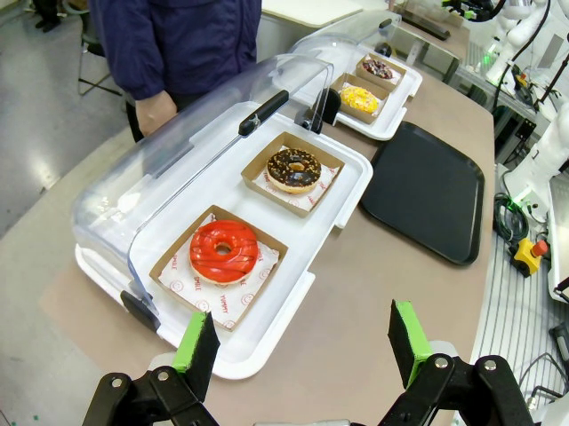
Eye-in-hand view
what is distance of the spot at pixel (98,154) to the camera
Options: 92cm | 266cm | 454cm | 156cm
Answer:
156cm
Find the distance between the spot at pixel (39,26) and the camera.
Options: 113cm | 517cm | 241cm
Answer:
241cm
How much more distant than the spot at pixel (240,89) is the spot at pixel (284,11)?
Options: 68cm | 116cm
Answer:
68cm
